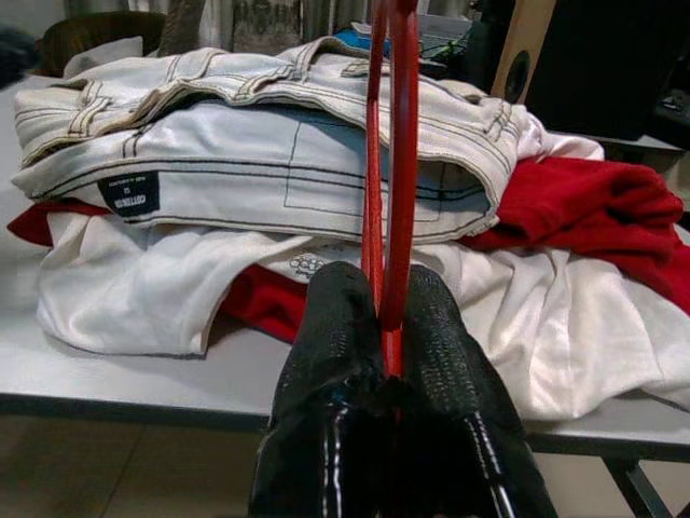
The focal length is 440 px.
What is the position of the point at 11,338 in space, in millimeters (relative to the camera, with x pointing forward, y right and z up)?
(239, -185, -48)

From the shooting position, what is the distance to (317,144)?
22.2 cm

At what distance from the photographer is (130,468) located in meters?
0.887

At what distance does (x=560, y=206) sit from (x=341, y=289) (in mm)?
187

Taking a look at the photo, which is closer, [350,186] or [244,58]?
[350,186]

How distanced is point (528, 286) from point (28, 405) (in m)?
0.254

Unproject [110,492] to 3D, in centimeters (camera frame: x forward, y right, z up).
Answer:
(84.8, -46.1, -47.2)

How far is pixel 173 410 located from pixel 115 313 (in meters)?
0.061

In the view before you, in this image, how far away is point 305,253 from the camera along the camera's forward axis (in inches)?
8.77

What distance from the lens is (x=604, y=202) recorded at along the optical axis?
235 millimetres

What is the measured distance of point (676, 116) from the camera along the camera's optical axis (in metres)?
0.941

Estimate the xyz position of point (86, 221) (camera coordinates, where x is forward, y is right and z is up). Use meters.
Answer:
(0.266, -0.159, 0.019)

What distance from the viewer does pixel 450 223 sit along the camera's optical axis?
0.208 m

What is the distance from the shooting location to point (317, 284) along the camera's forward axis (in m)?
0.080

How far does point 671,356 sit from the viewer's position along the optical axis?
0.233 meters

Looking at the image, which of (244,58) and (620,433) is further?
(244,58)

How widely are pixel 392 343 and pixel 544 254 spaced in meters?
0.191

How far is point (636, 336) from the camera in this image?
0.219 meters

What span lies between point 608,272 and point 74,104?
1.132 feet
